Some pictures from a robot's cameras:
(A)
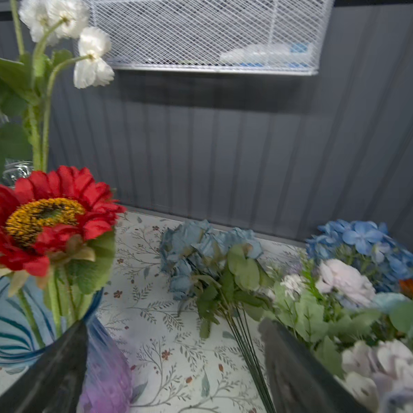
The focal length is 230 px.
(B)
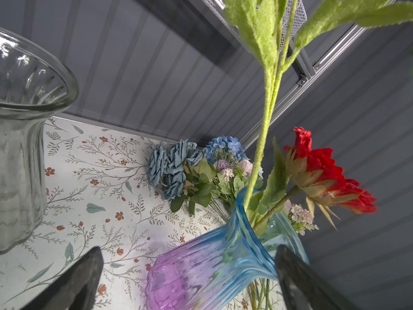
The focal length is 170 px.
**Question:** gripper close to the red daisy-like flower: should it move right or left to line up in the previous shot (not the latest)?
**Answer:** Left.

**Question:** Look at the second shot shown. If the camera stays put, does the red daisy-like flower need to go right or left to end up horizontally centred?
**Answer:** Left.

